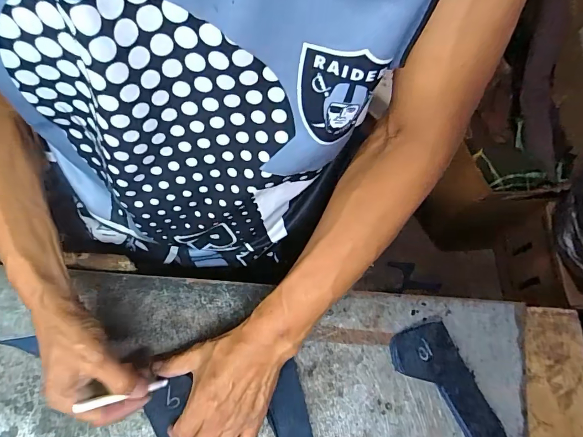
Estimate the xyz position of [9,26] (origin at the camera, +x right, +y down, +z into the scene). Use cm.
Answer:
(-14.7, -9.9, 19.5)

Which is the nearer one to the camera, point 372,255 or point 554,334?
point 372,255

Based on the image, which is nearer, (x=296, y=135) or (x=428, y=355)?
(x=296, y=135)

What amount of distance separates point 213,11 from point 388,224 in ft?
0.674

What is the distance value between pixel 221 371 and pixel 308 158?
0.681ft

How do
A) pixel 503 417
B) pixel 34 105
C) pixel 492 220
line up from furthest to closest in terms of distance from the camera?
pixel 492 220
pixel 503 417
pixel 34 105

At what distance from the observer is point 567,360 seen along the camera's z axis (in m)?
0.461

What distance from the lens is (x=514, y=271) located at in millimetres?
1402

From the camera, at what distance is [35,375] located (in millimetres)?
379

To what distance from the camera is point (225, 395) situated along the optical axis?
33.2 centimetres

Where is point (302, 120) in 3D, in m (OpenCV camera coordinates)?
(0.006, -0.063, 0.257)

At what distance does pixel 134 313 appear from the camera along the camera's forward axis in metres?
0.413

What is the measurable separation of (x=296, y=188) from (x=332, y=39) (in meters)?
0.142

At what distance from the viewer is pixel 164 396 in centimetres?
38.1

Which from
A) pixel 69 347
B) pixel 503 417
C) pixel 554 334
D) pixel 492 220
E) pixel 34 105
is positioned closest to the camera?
pixel 34 105

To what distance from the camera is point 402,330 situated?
17.49 inches

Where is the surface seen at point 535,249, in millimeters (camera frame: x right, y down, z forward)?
(788, 110, 1310)

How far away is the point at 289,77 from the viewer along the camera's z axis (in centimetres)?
23.6

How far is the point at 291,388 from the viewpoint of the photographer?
0.401m

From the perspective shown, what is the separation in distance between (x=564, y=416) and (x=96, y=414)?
0.500 m

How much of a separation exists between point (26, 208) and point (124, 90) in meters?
0.199

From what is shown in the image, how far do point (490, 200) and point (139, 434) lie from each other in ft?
4.290

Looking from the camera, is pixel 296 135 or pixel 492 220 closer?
pixel 296 135
